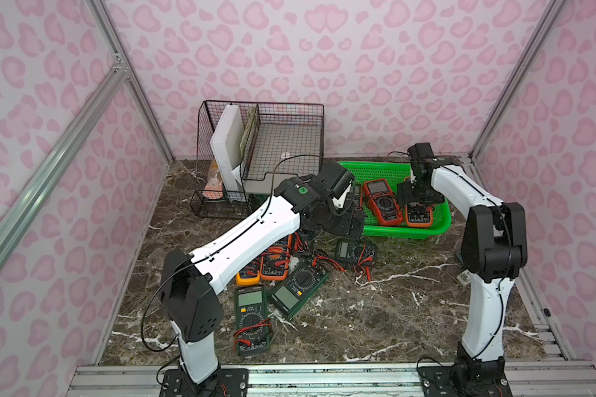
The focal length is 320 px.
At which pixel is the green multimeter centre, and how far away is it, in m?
(302, 281), 0.887 m
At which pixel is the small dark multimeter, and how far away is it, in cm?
(359, 252), 92.0 cm
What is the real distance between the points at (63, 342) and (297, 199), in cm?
67.7
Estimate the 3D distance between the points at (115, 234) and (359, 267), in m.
0.719
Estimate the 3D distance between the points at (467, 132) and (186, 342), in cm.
113.7
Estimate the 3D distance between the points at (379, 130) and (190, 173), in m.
0.723
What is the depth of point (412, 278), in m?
0.923
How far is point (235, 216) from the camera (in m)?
1.049
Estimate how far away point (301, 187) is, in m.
0.569
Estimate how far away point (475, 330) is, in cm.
63.8
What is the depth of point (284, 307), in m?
0.845
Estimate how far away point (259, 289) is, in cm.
87.7
